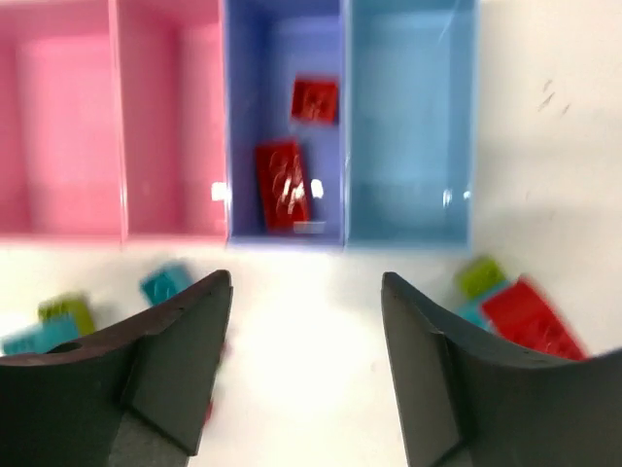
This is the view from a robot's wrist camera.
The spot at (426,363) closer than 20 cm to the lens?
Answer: yes
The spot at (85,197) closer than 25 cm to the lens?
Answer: no
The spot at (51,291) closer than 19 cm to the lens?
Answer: no
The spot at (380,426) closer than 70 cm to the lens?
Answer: yes
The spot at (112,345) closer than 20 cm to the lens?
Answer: yes
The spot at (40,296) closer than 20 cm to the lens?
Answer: no
